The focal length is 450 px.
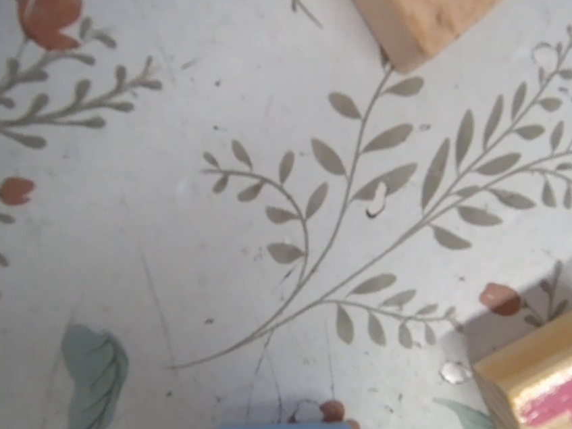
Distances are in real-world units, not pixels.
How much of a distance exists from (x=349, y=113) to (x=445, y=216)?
0.028m

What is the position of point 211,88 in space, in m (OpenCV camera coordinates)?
(-0.014, -0.022, 0.090)

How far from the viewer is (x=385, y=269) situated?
3.72 inches

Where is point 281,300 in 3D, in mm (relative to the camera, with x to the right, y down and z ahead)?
(-1, 17, 93)

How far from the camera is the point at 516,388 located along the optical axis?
0.273ft

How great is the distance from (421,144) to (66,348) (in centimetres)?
8.1

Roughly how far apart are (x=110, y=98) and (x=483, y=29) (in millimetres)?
73

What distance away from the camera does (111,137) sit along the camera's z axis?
8.9cm

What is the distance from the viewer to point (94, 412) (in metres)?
0.091

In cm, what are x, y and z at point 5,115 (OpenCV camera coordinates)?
(-5.2, -1.6, 8.7)

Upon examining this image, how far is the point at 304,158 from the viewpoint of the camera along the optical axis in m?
0.092

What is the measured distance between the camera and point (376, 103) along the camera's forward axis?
0.092m

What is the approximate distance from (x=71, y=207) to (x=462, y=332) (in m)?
0.084

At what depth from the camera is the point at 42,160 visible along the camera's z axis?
8.8 centimetres

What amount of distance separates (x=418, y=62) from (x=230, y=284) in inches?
2.06

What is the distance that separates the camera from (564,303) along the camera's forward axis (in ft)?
0.322

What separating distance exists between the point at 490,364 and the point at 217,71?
0.078 metres

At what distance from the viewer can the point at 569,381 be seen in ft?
0.275
